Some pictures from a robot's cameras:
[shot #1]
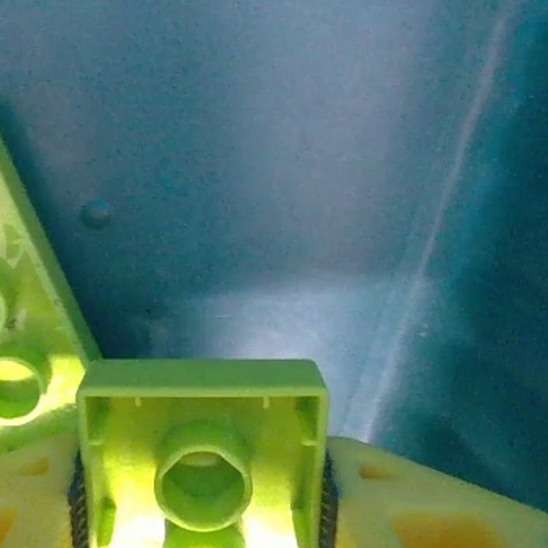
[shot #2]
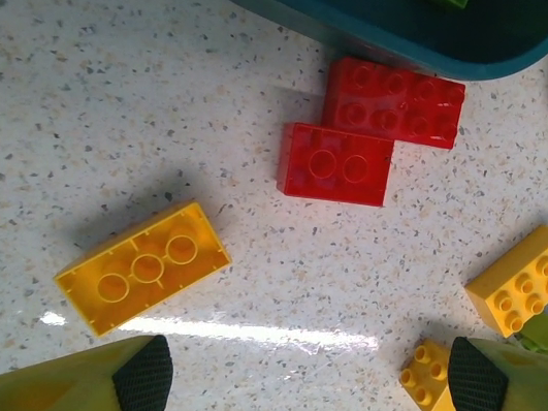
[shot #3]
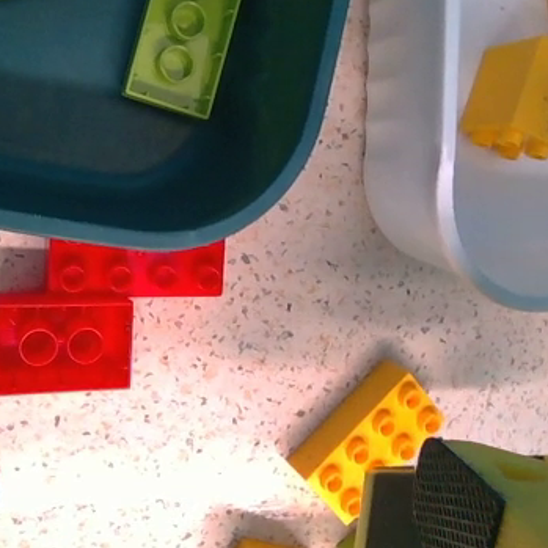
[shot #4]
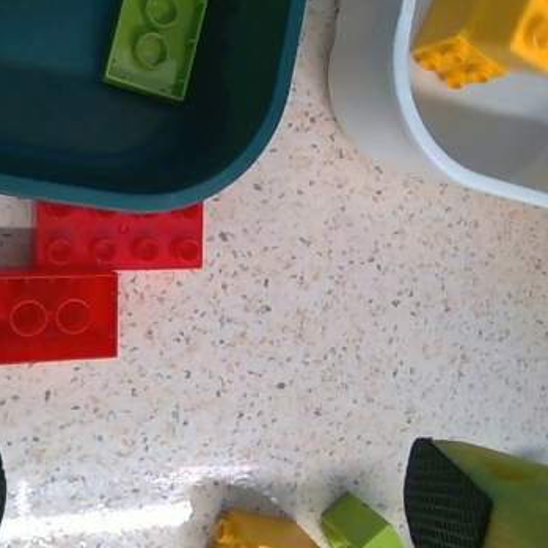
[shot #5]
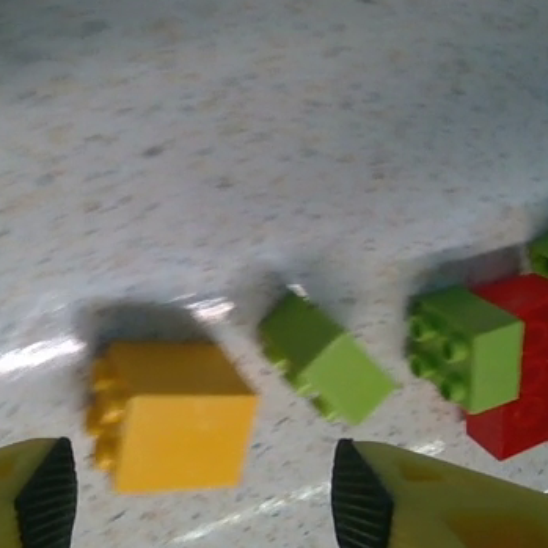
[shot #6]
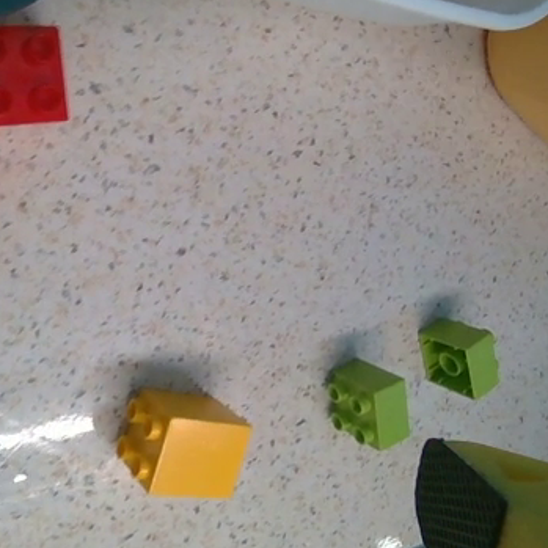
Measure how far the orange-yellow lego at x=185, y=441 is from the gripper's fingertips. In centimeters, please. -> Estimated at 14.6 centimetres.
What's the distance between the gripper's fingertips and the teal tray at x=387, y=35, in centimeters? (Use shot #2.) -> Distance is 10.0 centimetres.
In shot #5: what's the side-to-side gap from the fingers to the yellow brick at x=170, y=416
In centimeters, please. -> Close to 0.9 centimetres to the left.
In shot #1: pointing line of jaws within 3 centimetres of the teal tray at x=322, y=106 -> No
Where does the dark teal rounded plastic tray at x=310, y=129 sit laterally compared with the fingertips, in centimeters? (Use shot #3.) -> For the dark teal rounded plastic tray at x=310, y=129: 3.0 centimetres to the right.
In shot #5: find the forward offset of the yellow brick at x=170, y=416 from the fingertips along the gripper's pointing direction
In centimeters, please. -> That'd be 5.9 centimetres.
